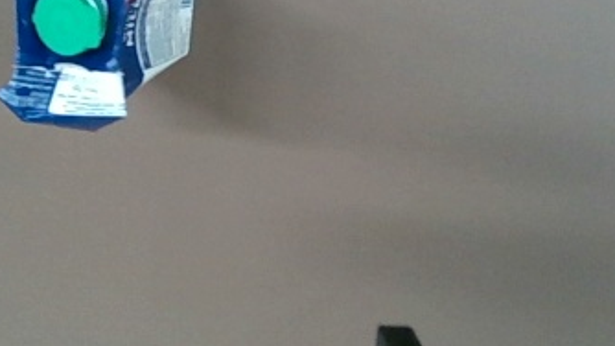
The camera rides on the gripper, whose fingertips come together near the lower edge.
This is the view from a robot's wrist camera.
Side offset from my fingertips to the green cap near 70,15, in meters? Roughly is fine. Maybe 0.05m to the left.
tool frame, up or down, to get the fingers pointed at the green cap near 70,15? Move the gripper up.
